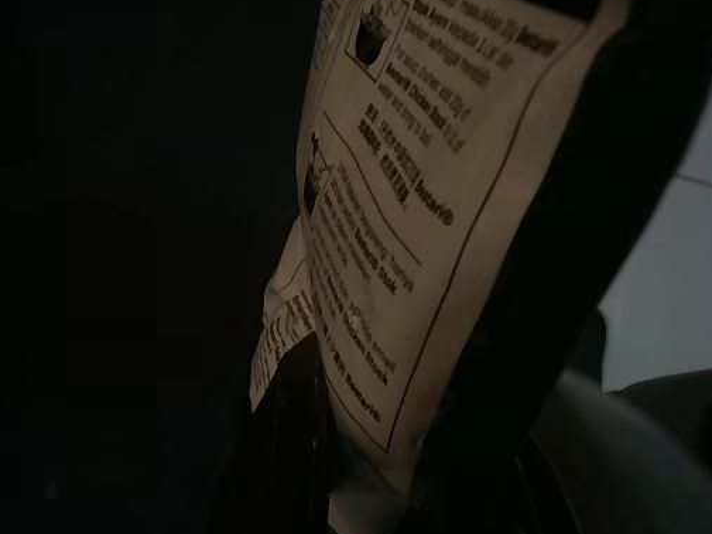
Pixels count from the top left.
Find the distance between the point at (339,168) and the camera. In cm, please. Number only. 7.6
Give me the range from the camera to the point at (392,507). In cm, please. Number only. 7.3
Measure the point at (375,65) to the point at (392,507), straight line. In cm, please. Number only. 5.7
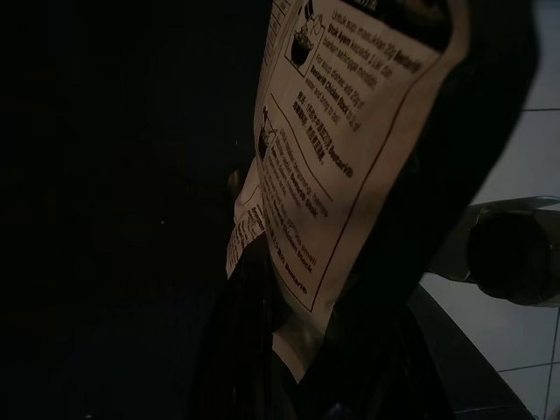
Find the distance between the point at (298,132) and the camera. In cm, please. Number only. 6.9
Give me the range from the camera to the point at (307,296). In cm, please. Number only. 6.7
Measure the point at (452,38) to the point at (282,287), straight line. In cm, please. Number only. 5.4
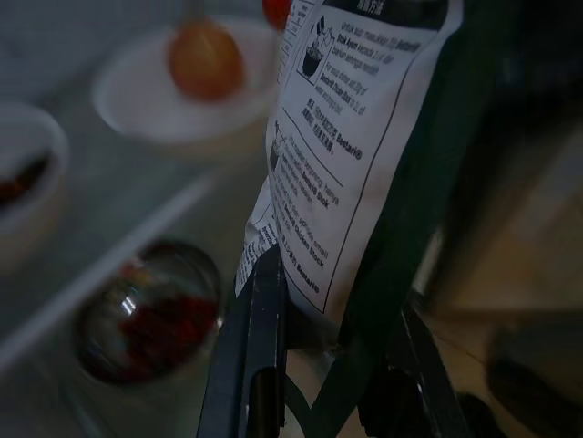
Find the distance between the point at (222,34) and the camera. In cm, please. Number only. 29.6
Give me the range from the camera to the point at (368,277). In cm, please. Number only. 6.0
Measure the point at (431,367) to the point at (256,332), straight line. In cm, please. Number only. 3.2
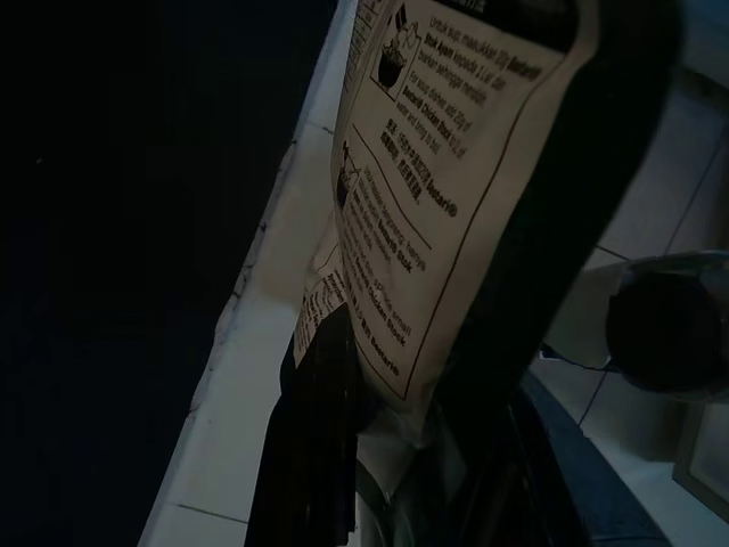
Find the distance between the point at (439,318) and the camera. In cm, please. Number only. 5.9
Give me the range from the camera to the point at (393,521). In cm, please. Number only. 8.0
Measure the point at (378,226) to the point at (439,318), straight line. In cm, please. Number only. 1.8
